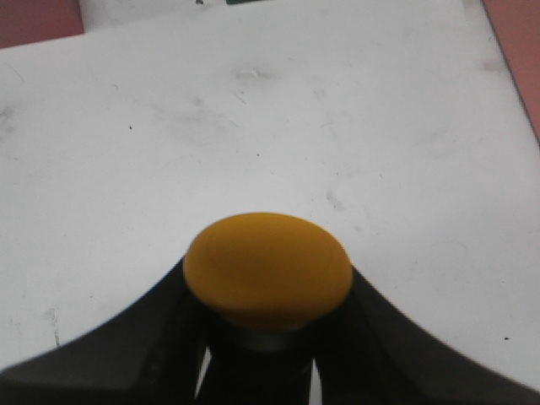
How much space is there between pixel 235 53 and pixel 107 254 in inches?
6.38

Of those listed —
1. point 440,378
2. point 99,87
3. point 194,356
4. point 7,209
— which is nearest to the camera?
point 440,378

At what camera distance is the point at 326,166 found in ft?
0.923

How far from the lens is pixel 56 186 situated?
10.49 inches

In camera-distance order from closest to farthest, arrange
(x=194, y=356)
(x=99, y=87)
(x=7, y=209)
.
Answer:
(x=194, y=356) → (x=7, y=209) → (x=99, y=87)

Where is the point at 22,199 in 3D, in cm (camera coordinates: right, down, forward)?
(-15.6, 1.0, 26.3)

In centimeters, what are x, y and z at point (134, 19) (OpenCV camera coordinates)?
(-9.8, -11.8, 29.9)

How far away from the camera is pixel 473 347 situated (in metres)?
0.257

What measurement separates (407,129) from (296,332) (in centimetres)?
23.4

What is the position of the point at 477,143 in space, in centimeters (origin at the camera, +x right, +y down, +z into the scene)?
(14.5, -2.9, 29.2)

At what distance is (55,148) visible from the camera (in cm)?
27.3

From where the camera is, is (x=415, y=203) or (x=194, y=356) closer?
(x=194, y=356)

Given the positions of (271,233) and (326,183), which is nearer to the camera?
(271,233)

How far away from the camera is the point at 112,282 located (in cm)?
25.3

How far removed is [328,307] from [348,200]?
0.194 metres

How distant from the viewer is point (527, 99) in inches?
11.55

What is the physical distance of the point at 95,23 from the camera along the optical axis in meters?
0.297

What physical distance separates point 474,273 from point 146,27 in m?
0.280

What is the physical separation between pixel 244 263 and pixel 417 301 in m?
0.204

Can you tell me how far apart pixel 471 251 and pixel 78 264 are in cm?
24.9

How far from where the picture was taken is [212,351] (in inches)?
3.56

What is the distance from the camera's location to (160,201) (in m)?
0.268
